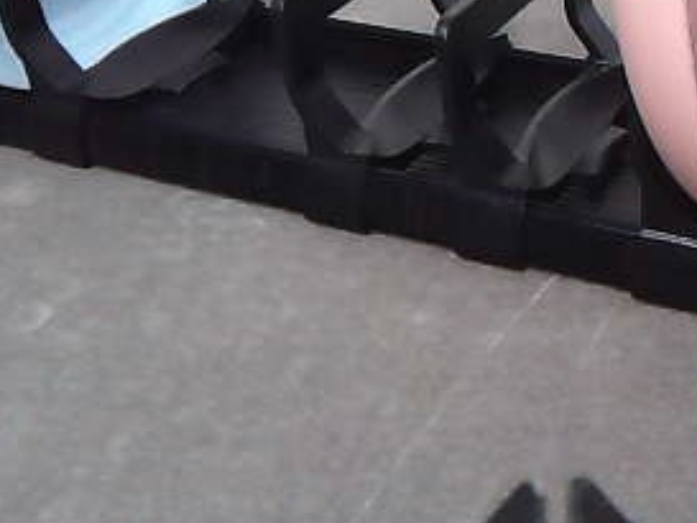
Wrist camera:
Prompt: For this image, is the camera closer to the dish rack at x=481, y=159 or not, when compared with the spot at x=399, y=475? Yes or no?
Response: No

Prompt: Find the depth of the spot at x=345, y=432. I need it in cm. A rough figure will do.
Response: Maybe 31 cm.

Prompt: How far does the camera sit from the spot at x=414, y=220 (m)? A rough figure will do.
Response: About 0.38 m from the camera.

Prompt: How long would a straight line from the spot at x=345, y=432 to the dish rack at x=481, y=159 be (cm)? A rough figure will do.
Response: roughly 10 cm

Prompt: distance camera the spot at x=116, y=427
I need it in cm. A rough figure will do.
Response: The camera is 33 cm from the spot at x=116, y=427.

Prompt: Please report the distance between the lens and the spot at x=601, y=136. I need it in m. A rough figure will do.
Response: About 0.39 m.

